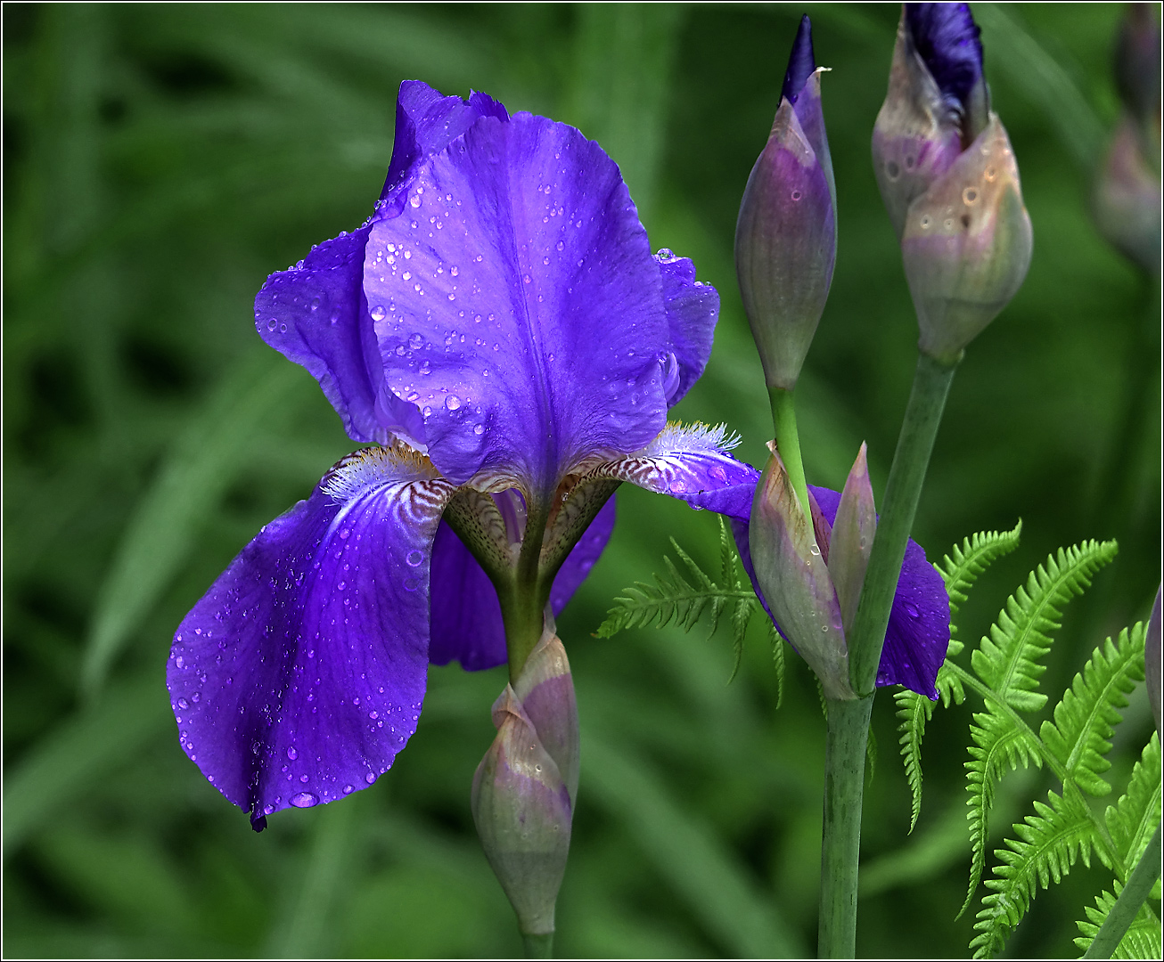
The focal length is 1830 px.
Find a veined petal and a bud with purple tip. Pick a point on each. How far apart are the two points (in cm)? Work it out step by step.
Veined petal: pixel (521, 306), depth ≈ 36.0 cm
Bud with purple tip: pixel (788, 223), depth ≈ 32.9 cm
Offset in the image plane ≈ 5.1 cm
Depth offset = 36.0 - 32.9 = 3.1 cm
Distance = √(offset in the image plane² + depth offset²) = √(5.1² + 3.1²) = 6.0 cm
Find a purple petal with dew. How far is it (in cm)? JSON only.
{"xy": [313, 639], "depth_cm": 35.2}
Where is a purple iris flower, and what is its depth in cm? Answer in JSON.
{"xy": [457, 425], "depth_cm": 36.0}
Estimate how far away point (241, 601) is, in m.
0.359
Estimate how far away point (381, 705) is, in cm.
34.5
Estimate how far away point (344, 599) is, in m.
0.355
